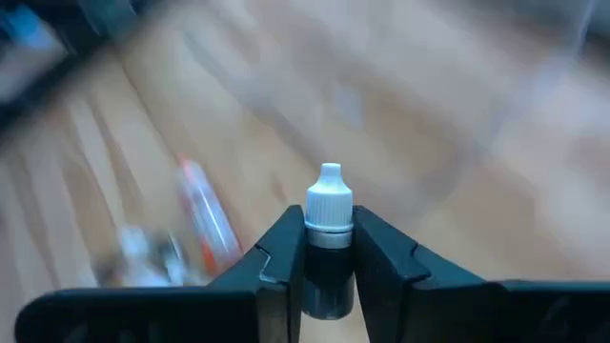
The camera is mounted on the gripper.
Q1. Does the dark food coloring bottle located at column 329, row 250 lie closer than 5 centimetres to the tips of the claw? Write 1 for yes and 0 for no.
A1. 1

